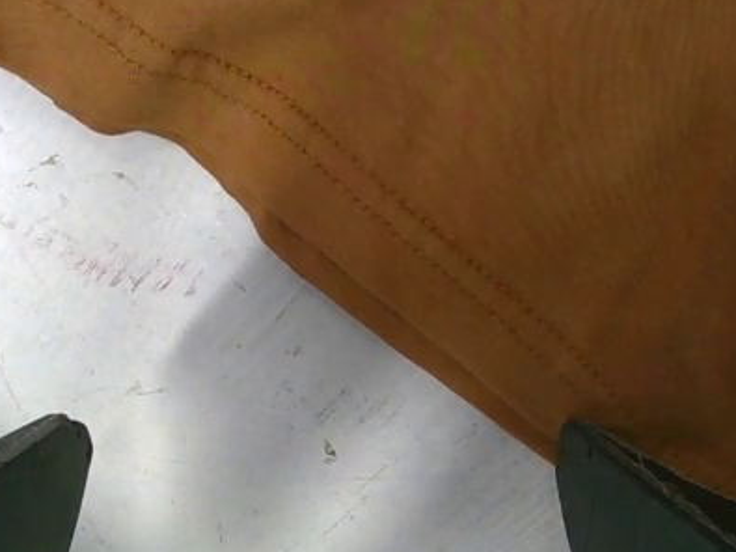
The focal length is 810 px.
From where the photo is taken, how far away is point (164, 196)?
0.538ft

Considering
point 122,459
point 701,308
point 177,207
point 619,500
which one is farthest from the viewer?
point 122,459

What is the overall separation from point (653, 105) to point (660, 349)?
0.134 ft

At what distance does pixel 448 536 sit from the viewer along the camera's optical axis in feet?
0.537

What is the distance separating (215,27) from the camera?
146 millimetres

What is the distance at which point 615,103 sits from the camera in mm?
133

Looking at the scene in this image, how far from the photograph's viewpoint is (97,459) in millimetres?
187

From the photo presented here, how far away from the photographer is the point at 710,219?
0.438 ft

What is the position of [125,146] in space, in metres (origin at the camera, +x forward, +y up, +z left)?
(0.163, 0.026, 0.049)

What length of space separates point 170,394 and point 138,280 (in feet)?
0.086

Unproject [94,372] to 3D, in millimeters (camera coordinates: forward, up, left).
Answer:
(180, -22, 62)

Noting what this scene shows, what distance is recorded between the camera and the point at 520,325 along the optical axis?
0.479 ft

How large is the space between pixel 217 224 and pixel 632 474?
0.092 m

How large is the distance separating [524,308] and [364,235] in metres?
0.032

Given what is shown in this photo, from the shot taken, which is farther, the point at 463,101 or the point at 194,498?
the point at 194,498

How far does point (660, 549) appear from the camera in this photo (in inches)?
3.85

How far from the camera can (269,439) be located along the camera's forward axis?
6.72 inches

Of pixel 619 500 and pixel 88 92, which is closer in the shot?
pixel 619 500

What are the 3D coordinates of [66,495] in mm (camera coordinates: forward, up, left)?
(135, -38, 52)

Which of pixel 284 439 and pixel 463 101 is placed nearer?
pixel 463 101

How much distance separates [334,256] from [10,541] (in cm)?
7.3

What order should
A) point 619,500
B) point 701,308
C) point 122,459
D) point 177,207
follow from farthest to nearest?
point 122,459
point 177,207
point 701,308
point 619,500
